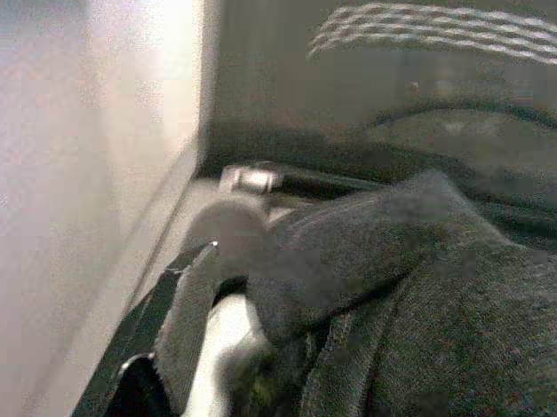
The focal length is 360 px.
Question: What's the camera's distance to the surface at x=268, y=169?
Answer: approx. 29.9 centimeters

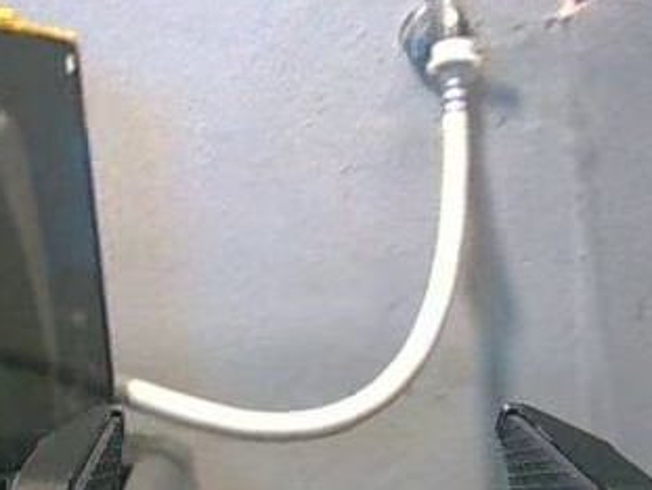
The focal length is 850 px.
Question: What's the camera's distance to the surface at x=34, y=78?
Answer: approx. 46.8 centimeters

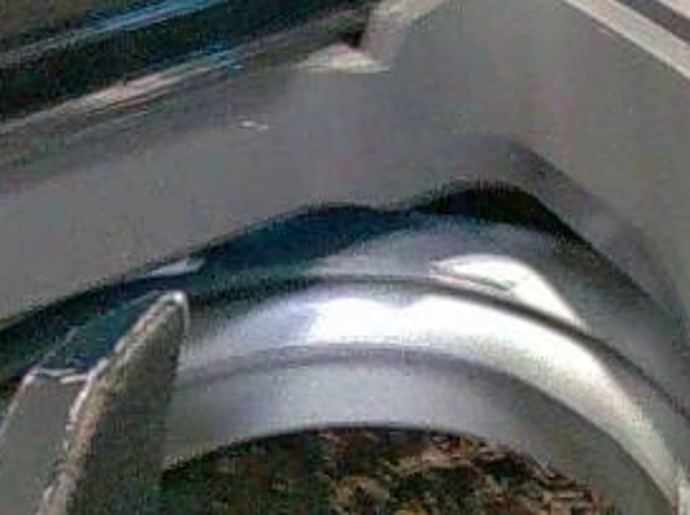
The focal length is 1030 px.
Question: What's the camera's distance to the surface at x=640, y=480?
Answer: approx. 43.8 centimeters

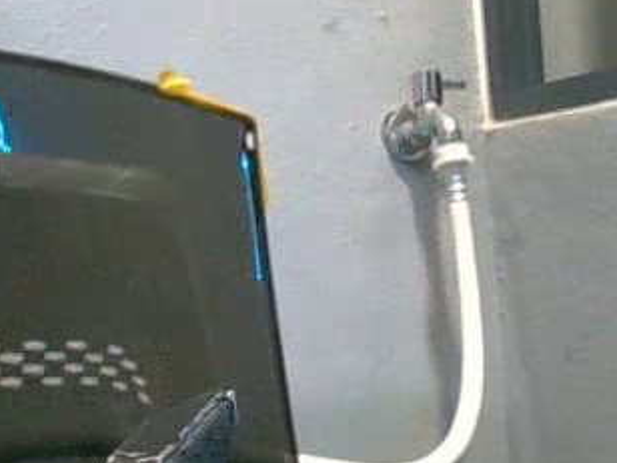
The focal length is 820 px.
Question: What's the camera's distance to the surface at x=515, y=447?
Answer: approx. 77.9 centimeters

